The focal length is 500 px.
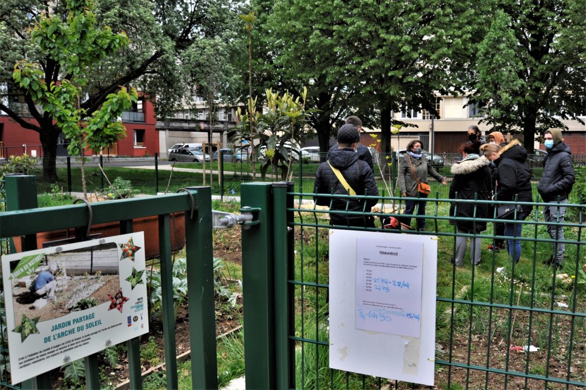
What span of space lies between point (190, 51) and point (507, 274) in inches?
705

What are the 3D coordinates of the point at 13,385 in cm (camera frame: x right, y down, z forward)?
(-104, 71, 187)

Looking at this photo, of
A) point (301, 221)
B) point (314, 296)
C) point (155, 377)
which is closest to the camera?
point (301, 221)

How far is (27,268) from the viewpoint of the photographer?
60.4 inches

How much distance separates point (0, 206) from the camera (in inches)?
161

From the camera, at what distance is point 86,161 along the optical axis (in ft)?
49.8

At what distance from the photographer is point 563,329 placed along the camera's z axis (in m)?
4.04

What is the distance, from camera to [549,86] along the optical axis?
24016 millimetres

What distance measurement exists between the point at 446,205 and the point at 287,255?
886cm

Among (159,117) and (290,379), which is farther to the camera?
(159,117)

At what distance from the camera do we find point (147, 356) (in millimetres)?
3893

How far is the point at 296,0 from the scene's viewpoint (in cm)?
2292

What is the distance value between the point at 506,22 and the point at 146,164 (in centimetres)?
1385

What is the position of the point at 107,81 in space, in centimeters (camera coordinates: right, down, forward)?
(-792, -484, 2133)

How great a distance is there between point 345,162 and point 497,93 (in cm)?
1598

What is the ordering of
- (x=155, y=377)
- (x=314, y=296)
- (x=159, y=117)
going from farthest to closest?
(x=159, y=117) → (x=314, y=296) → (x=155, y=377)

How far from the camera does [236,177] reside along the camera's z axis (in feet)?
51.9

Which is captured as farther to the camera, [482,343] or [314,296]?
[314,296]

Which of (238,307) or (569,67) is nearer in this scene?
(238,307)

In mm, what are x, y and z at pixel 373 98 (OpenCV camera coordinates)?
(3816, -4562, 23719)

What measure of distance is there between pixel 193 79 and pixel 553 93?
1759 cm

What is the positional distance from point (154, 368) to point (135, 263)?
6.99 ft

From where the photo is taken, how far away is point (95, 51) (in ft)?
22.8
